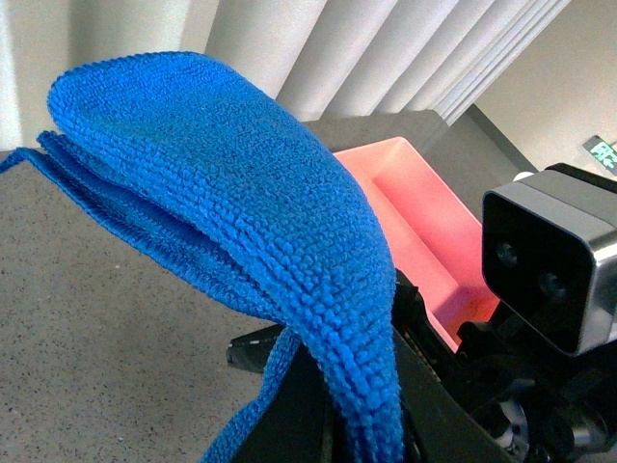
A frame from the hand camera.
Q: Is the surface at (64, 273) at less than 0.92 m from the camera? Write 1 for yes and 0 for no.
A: 1
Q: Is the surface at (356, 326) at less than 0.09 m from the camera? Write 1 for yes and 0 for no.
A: 1
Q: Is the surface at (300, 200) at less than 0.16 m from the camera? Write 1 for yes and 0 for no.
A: 1
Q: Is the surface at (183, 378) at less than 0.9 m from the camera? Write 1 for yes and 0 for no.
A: 1
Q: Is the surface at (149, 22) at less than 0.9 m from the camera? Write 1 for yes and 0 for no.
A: 1
